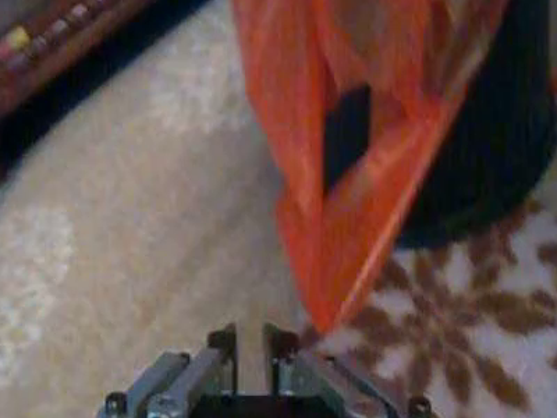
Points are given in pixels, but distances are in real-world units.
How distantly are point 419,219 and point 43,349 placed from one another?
15.44 inches

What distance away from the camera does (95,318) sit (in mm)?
470

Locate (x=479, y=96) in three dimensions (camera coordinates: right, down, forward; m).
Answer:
(0.143, -0.061, 0.342)

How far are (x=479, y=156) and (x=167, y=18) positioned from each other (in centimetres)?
75.8

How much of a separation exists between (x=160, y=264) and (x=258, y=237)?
0.371 feet

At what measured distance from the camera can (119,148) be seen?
2.246 feet

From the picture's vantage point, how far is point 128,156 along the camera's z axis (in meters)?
0.66

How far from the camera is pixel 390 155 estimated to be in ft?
0.80

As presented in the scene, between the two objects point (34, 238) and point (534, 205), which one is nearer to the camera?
point (534, 205)

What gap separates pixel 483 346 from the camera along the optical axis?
12.50 inches

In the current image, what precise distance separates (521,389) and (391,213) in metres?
0.13

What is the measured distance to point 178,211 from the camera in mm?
533

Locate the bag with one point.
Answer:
(376, 64)

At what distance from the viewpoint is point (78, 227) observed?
590 millimetres

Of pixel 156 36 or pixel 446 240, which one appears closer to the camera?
pixel 446 240

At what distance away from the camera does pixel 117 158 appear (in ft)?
2.18

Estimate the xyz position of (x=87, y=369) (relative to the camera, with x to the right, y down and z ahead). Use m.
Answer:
(-0.186, 0.118, 0.427)

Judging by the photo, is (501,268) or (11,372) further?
(11,372)
